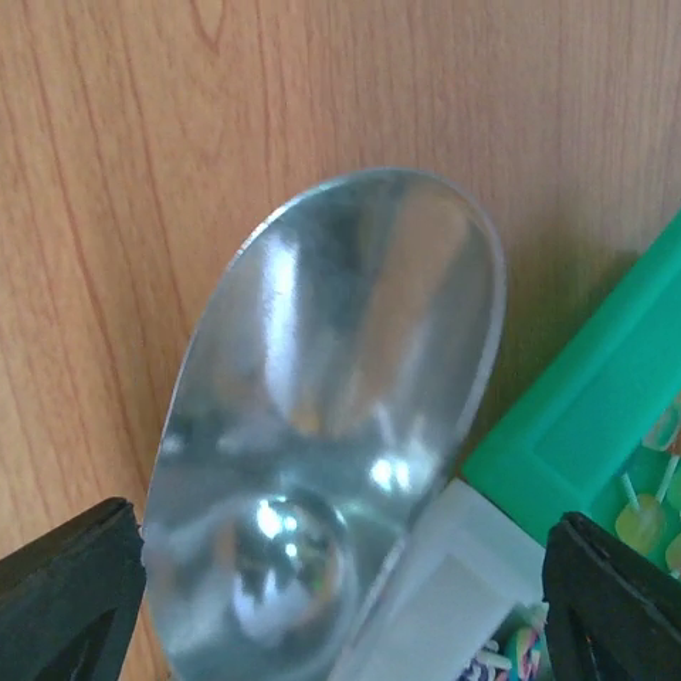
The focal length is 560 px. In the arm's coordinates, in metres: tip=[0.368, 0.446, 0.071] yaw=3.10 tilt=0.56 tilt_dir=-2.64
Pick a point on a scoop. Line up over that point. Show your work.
Scoop: pixel (339, 355)
Spot straight below the gripper: (267, 456)
Offset right in the picture ≈ 0.019 m
Offset up in the picture ≈ 0.023 m
Picture right, in the arm's axes = (cos(yaw), sin(yaw)) = (cos(3.10), sin(3.10)) = (-0.999, 0.042)
Picture up, in the arm's axes = (-sin(yaw), cos(yaw)) = (-0.042, -0.999)
Move = offset right · picture right + offset up · picture up = 0.019 · (-0.999, 0.042) + 0.023 · (-0.042, -0.999) = (-0.020, -0.022) m
Target = tip + move = (0.368, 0.446) + (-0.020, -0.022) = (0.348, 0.424) m
Length of the move = √((-0.020)² + (-0.022)²) = 0.030 m
Already lined up (within 0.02 m)? 0.030 ≥ 0.02, so no
